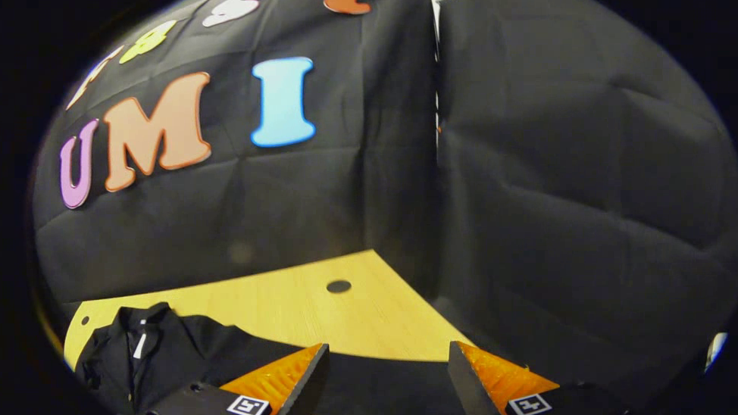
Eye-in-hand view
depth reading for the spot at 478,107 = 0.69m
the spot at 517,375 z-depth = 0.07m
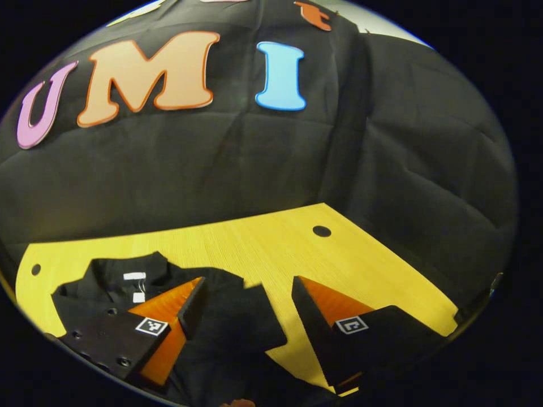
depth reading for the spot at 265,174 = 0.50m
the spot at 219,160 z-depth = 0.42m
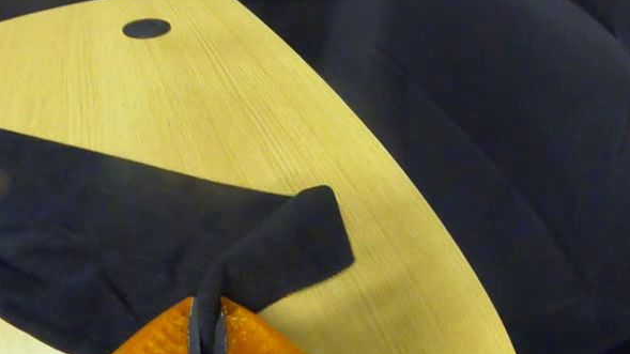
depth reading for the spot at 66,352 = 0.12m
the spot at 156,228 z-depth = 0.18m
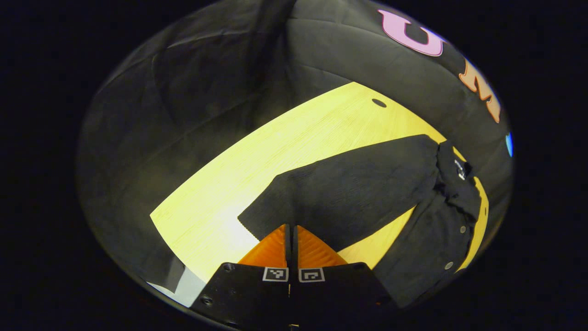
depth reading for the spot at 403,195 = 0.17m
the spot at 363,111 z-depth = 0.30m
